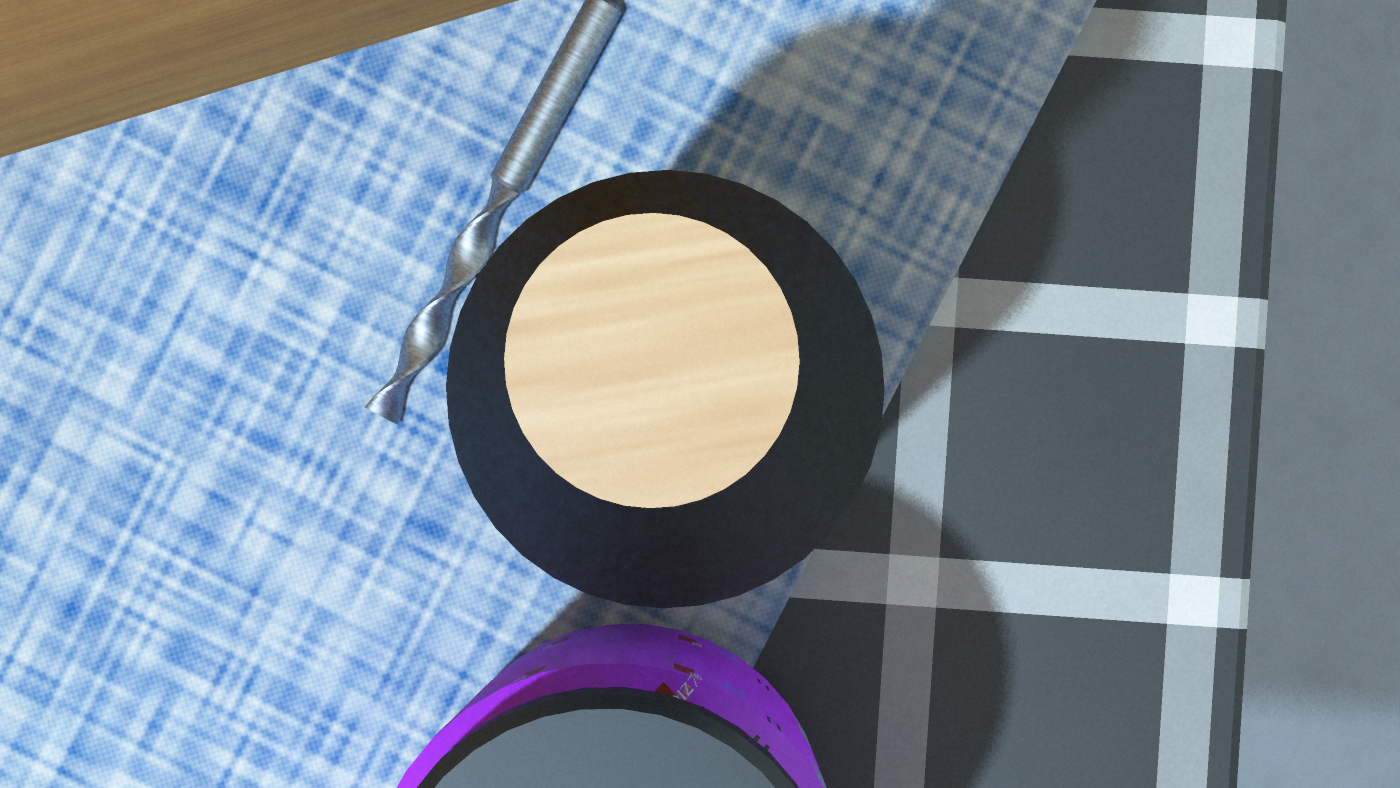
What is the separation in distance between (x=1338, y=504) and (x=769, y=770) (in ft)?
3.655

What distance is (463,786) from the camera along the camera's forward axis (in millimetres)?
371

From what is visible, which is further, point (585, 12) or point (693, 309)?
point (585, 12)

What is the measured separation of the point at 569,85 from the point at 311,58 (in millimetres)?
49

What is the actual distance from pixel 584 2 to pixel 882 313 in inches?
3.19

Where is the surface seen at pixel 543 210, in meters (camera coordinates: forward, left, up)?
(0.361, 0.021, 0.025)

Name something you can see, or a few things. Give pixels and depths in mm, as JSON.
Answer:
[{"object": "bottle", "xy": [665, 389], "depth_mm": 268}]

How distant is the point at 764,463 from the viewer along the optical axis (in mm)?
323

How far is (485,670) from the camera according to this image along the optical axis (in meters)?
0.498

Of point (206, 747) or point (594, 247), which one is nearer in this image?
point (594, 247)

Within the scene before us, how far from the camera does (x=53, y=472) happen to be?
499mm

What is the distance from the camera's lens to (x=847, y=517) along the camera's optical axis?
0.501 m

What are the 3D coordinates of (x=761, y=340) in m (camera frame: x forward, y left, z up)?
(0.268, -0.006, 0.005)

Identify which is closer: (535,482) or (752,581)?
(535,482)

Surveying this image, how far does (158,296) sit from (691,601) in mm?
180

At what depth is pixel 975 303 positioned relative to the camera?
1.647 ft

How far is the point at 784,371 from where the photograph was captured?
0.268m

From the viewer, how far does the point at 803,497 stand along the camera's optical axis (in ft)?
1.124
